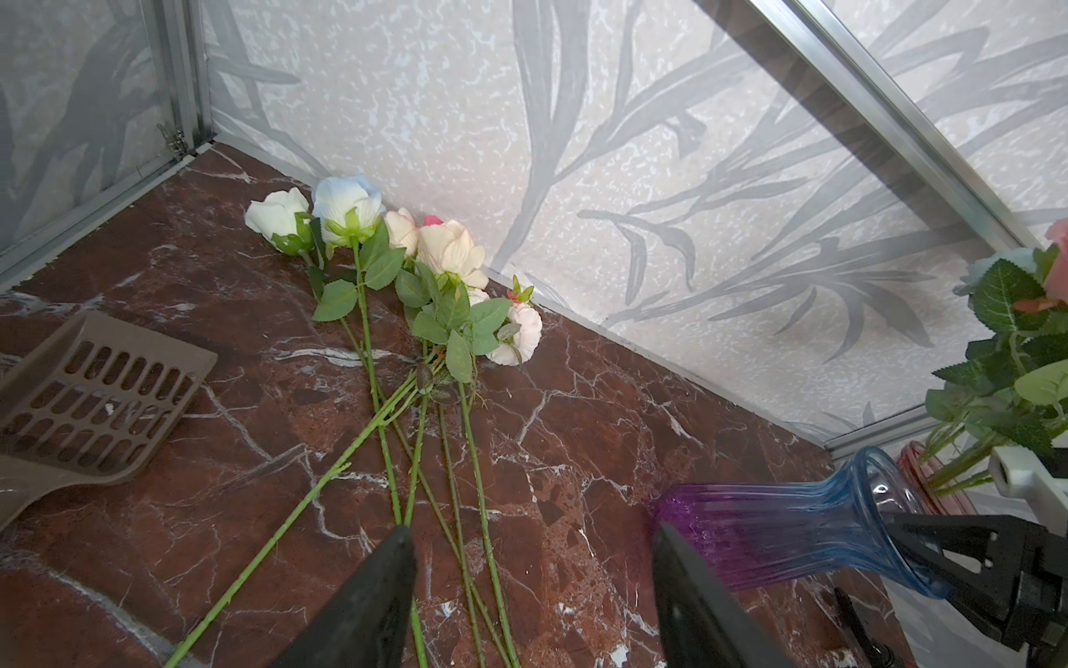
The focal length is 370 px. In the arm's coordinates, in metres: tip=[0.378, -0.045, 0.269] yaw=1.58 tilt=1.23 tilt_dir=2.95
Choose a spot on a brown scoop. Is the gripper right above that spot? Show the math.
Brown scoop: pixel (94, 397)
Going straight down, the gripper lands at: (346, 632)
Gap right in the image ≈ -0.203 m
Gap up in the image ≈ 0.118 m
Image right, in the arm's axes = (cos(yaw), sin(yaw)) = (cos(1.58), sin(1.58)) = (-0.009, 1.000)
Image up, in the arm's axes = (-sin(yaw), cos(yaw)) = (-1.000, -0.009)
Move = gap right × image right + gap up × image up = -0.203 × (-0.009, 1.000) + 0.118 × (-1.000, -0.009) = (-0.116, -0.204) m
Target = tip + move = (0.378, -0.045) + (-0.116, -0.204) = (0.262, -0.249) m
Distance to move = √((-0.116)² + (-0.204)²) = 0.235 m
Lined up (within 0.02 m)? 0.235 ≥ 0.02, so no
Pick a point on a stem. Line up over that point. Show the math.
Stem: pixel (465, 409)
Going straight down, the gripper lands at: (346, 632)
Gap right in the image ≈ 0.059 m
Gap up in the image ≈ 0.169 m
Image right, in the arm's axes = (cos(yaw), sin(yaw)) = (cos(1.58), sin(1.58)) = (-0.009, 1.000)
Image up, in the arm's axes = (-sin(yaw), cos(yaw)) = (-1.000, -0.009)
Move = gap right × image right + gap up × image up = 0.059 × (-0.009, 1.000) + 0.169 × (-1.000, -0.009) = (-0.170, 0.057) m
Target = tip + move = (0.378, -0.045) + (-0.170, 0.057) = (0.208, 0.012) m
Distance to move = √((-0.170)² + 0.057²) = 0.179 m
Lined up before moving (within 0.02 m)? 0.179 ≥ 0.02, so no
